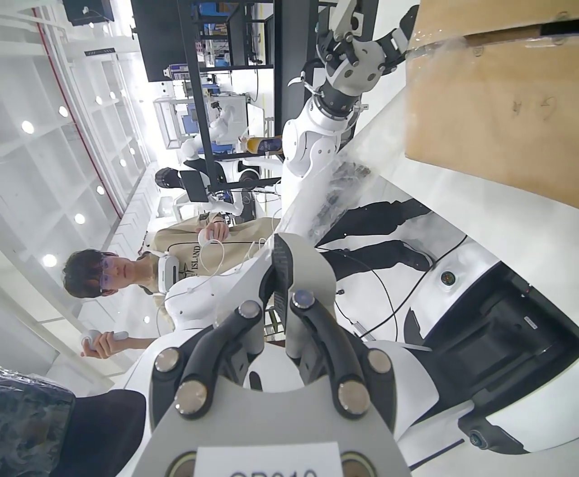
the box near (488,104) camera distance = 0.191 m
the surface at (438,88) vs the surface at (206,298) closest = The surface at (438,88)
the surface at (102,458) range from camera = 0.232 m
spatial distance the surface at (346,98) to the box near (488,104) = 0.176 m
foreground pick, the surface at (423,136) vs the surface at (346,98) = The surface at (423,136)
camera-to-surface at (104,441) distance = 0.244 m
real distance the surface at (438,88) to the surface at (104,441) = 0.574 m
